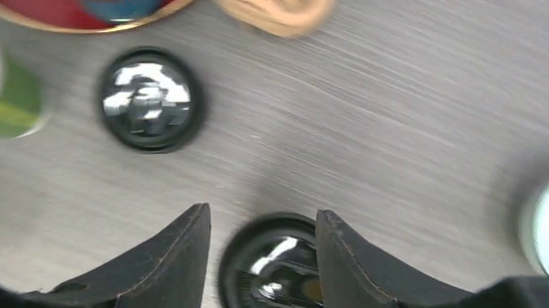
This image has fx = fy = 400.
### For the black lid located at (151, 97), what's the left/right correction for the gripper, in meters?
0.09m left

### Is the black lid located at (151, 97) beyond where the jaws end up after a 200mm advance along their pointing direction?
No

